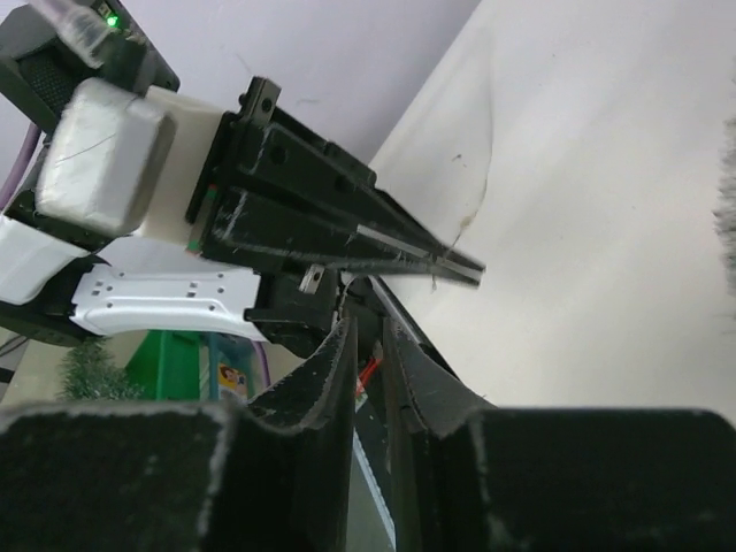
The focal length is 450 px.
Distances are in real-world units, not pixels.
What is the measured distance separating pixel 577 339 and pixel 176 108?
11.96 inches

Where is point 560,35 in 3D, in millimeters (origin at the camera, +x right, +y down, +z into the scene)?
(202, -262, 479)

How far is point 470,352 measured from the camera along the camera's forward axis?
1.339 feet

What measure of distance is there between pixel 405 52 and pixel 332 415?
2.292ft

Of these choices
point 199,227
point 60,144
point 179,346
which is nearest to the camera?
point 60,144

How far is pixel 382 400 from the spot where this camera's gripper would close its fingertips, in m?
0.327

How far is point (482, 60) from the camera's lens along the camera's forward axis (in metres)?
0.571

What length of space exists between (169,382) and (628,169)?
548mm

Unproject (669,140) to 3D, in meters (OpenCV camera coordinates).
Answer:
(0.227, -0.106, 0.341)

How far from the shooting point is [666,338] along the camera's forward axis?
29.1 centimetres

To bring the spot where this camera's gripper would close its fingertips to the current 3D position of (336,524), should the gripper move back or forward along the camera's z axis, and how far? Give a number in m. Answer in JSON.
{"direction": "back", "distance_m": 0.067}

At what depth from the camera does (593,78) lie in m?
0.421

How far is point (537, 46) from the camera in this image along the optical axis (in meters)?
0.499

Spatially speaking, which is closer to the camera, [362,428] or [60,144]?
[60,144]

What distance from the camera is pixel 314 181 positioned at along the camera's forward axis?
0.194 metres

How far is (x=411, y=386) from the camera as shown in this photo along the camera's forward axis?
89mm

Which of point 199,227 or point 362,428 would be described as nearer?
point 199,227

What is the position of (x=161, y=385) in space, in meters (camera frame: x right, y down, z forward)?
(-0.260, 0.131, 0.549)

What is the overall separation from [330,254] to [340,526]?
131 mm

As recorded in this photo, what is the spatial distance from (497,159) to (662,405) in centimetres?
29.3

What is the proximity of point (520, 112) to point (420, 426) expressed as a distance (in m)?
0.486

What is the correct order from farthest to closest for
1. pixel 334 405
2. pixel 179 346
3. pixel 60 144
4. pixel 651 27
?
pixel 179 346 → pixel 651 27 → pixel 60 144 → pixel 334 405

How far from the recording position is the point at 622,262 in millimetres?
333

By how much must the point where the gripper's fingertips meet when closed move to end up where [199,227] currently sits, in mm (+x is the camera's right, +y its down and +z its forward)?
(-72, -39, 40)

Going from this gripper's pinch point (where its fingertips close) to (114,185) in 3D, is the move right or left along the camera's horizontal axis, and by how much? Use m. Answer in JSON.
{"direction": "left", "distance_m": 0.077}

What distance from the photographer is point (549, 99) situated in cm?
45.5

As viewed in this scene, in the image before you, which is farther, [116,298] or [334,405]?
[116,298]
